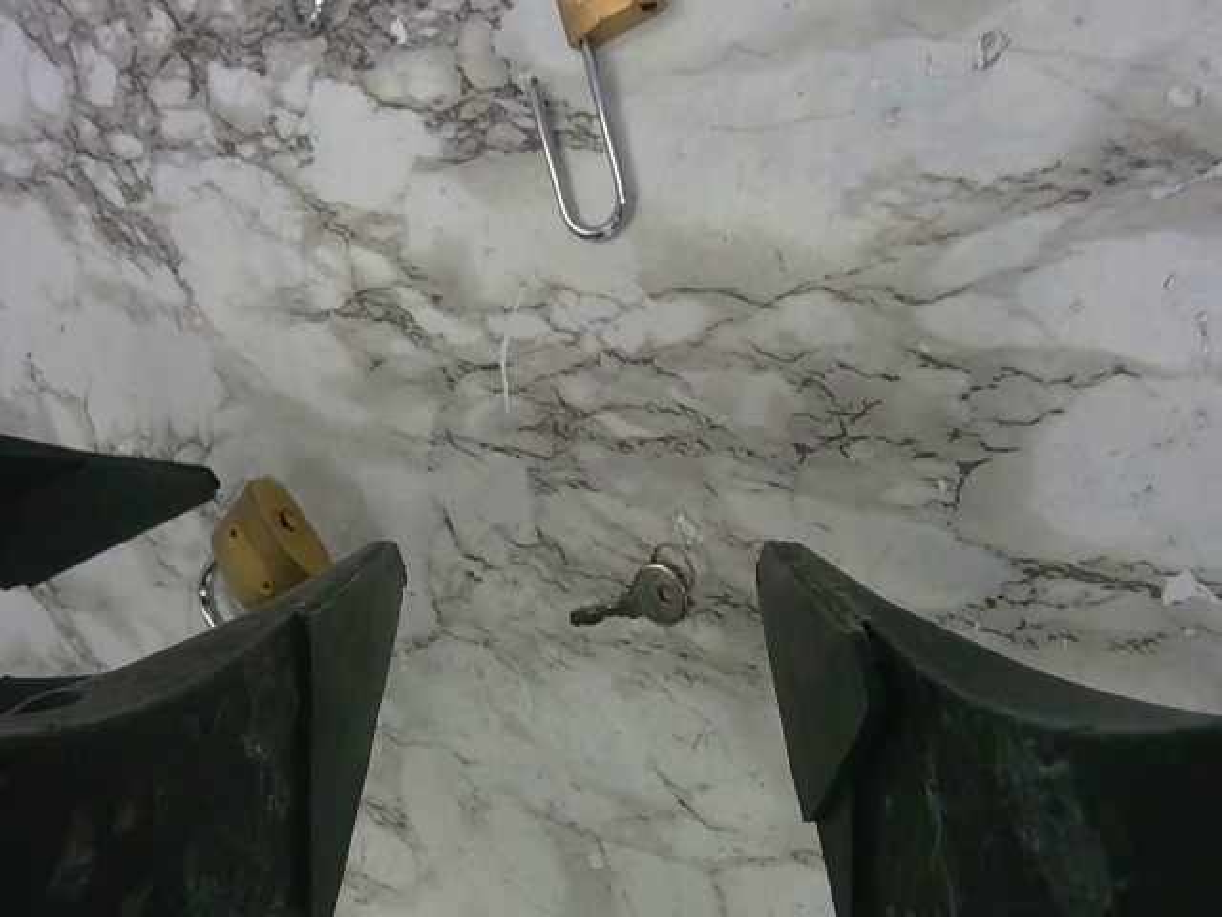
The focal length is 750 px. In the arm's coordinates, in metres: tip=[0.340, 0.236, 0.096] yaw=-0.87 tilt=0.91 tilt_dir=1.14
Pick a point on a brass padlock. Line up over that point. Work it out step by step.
Brass padlock: at (270, 549)
Spot straight below the gripper: (718, 502)
Error right in the picture ≈ -0.175 m
Error up in the picture ≈ -0.025 m
Picture right, in the arm's axes = (cos(yaw), sin(yaw)) = (cos(-0.87), sin(-0.87)) = (0.645, -0.764)
Picture up, in the arm's axes = (-sin(yaw), cos(yaw)) = (0.764, 0.645)
Move = error right × picture right + error up × picture up = -0.175 × (0.645, -0.764) + (-0.025) × (0.764, 0.645) = (-0.132, 0.118) m
New position = tip + move = (0.340, 0.236) + (-0.132, 0.118) = (0.208, 0.354) m
Length of the move = √((-0.132)² + 0.118²) = 0.177 m
Lined up to begin with (within 0.02 m)? 0.177 ≥ 0.02, so no
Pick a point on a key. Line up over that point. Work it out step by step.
Key: at (655, 597)
Spot straight below the gripper: (718, 502)
Error right in the picture ≈ -0.020 m
Error up in the picture ≈ -0.030 m
Picture right, in the arm's axes = (cos(yaw), sin(yaw)) = (cos(-0.87), sin(-0.87)) = (0.645, -0.764)
Picture up, in the arm's axes = (-sin(yaw), cos(yaw)) = (0.764, 0.645)
Move = error right × picture right + error up × picture up = -0.020 × (0.645, -0.764) + (-0.030) × (0.764, 0.645) = (-0.036, -0.004) m
New position = tip + move = (0.340, 0.236) + (-0.036, -0.004) = (0.304, 0.232) m
Length of the move = √((-0.036)² + (-0.004)²) = 0.036 m
Lined up to begin with (within 0.02 m)? 0.036 ≥ 0.02, so no
